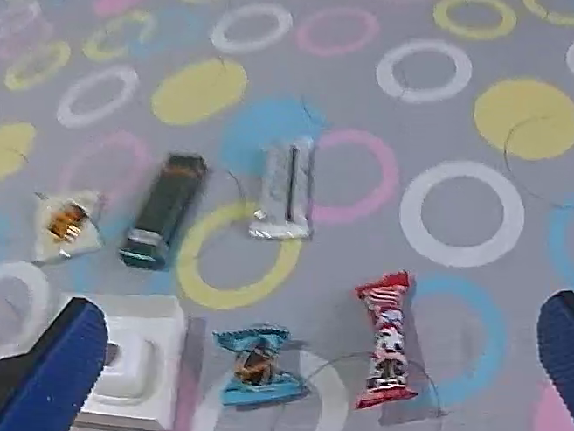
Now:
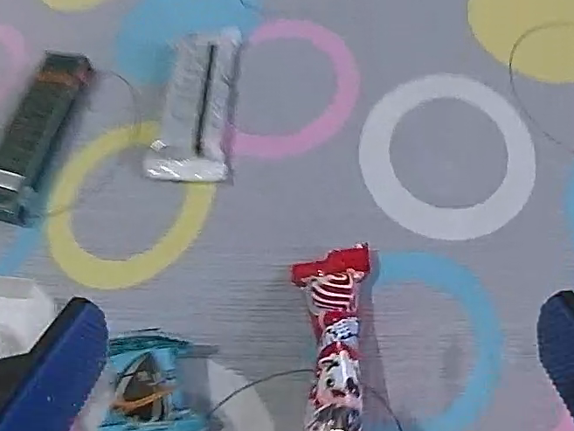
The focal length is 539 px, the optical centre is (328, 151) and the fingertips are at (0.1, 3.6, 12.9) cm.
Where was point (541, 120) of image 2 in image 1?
[528, 185]
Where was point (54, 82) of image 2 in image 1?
[180, 174]
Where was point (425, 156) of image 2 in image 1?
[445, 215]
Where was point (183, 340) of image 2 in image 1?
[284, 331]
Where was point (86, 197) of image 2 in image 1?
[207, 249]
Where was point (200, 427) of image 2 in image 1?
[295, 389]
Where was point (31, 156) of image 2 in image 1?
[165, 222]
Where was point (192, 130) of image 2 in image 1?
[284, 205]
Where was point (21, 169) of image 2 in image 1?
[159, 231]
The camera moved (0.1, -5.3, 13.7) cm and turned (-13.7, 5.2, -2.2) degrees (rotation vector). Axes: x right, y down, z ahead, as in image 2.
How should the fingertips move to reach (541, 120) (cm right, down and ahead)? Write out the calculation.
In image 1: (528, 185)
Lens distortion: significant, but it mostly cancels in the depth
Corrected for the turn = (528, 185) rotated by (13.7, -5.2, 2.2) degrees = (477, 63)
Parallax in x = 477 - 541 = -64 px
Pixels from centre = 477 - 328 = 149 px
Depth = (focal length * move right - pixels from centre * move ahead) / parallax = (539 * 0.1 - 149 * 13.7) / (-64) = (53.9 - 2041.3) / (-64) = -1987.4 / (-64) = 31.1 cm
Right of the camera ≈ 13.0 cm
Down from the camera ≈ -1.9 cm
From the fingertips = (right, down, depth) - fingertips = (13.0, -1.9, 31.1) - (0.1, 3.6, 12.9) = (12.9, -5.5, 18.2) cm
If I closed now, would that point be between the fingertips? no
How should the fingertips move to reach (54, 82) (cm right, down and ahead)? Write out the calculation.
In image 1: (180, 174)
Lens distortion: too large to triangulate
Estimated depth ≈ 31.2 cm
Right of the camera ≈ -17.6 cm
Down from the camera ≈ -4.4 cm
From the fingertips = (right, down, depth) - fingertips = (-17.6, -4.4, 31.2) - (0.1, 3.6, 12.9) = (-17.7, -8.0, 18.3) cm
If I closed now, would that point be between the fingertips? no
